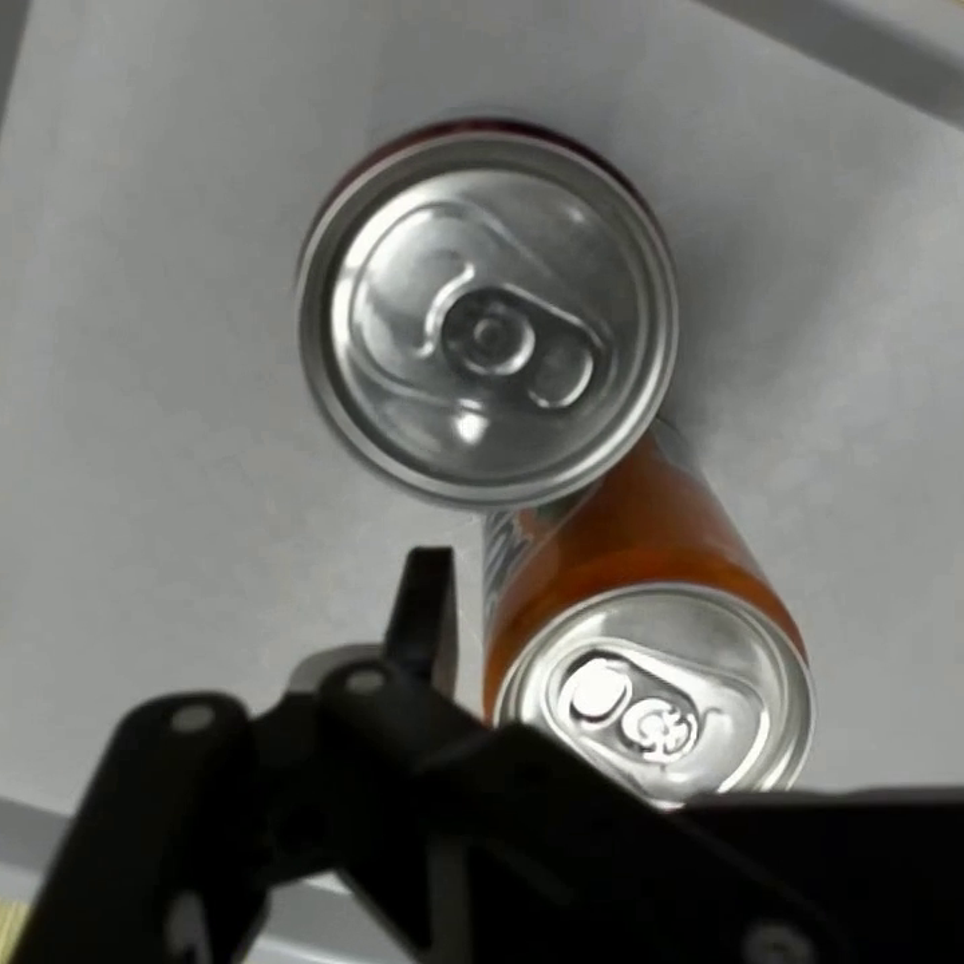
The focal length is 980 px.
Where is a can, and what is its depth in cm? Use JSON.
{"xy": [488, 272], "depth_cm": 13.5}
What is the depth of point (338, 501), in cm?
25.5
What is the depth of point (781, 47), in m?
0.22
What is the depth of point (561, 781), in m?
0.09
